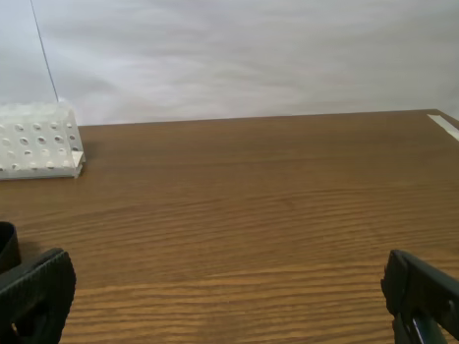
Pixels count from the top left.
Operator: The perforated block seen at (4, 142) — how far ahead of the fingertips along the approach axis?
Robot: 30.3 cm
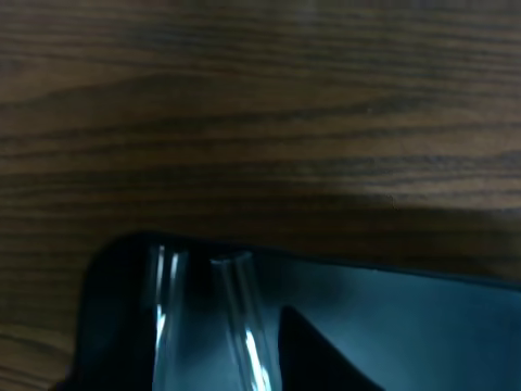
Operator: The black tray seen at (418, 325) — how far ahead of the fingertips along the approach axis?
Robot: 4.4 cm
